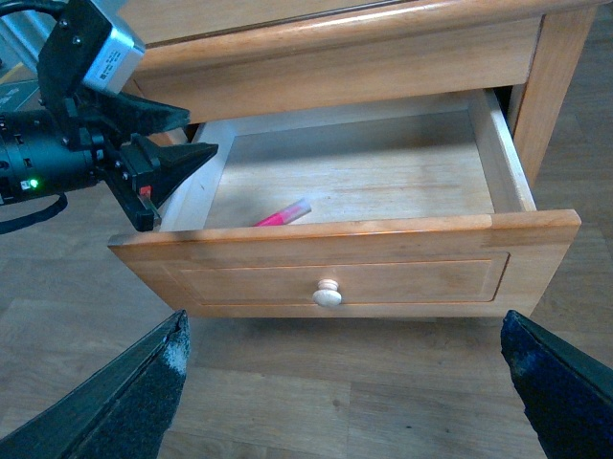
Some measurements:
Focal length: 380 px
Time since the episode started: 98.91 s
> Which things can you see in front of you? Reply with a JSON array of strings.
["open wooden drawer", "pink marker", "round knob", "black camera-like device", "gripper fingers", "floor"]
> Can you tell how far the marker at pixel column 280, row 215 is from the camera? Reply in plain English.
The camera sees the marker at pixel column 280, row 215 at a depth of 44.4 cm.
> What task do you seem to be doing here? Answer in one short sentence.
I seem to be putting a marker into a drawer or taking it out, or opening or closing the drawer.
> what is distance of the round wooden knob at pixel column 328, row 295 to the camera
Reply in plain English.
Looking through the camera, the round wooden knob at pixel column 328, row 295 is about 32.1 cm away.
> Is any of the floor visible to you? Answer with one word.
Yes
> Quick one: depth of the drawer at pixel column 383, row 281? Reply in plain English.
The drawer at pixel column 383, row 281 appears at a camera distance of 32.4 cm.
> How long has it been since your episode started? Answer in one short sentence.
It has been 98.91 s since the episode started.
